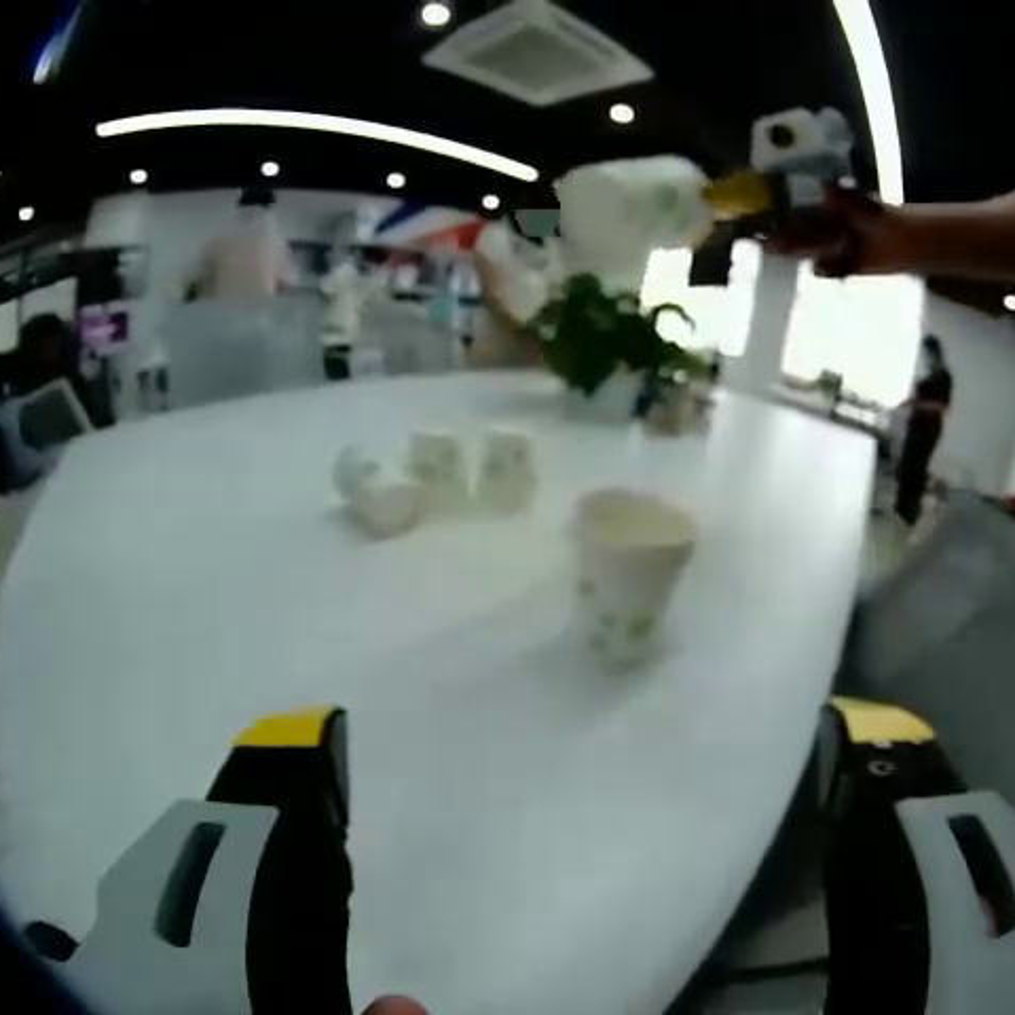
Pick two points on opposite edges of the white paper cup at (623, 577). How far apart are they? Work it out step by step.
Real span: about 5.5 cm
Opposite edges: (580, 577), (679, 577)
Span in pixels = 679 - 580 = 99 px
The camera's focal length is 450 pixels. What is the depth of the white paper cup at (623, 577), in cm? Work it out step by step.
Distance = focal length * real span / span in pixels = 450 * 5.5 / 99 = 25.0 cm
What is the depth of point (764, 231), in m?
0.275
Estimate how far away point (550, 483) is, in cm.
55.5
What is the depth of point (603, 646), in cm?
26.6
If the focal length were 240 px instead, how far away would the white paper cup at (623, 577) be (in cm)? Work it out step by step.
Distance = focal length * real span / span in pixels = 240 * 5.5 / 99 = 13.3 cm
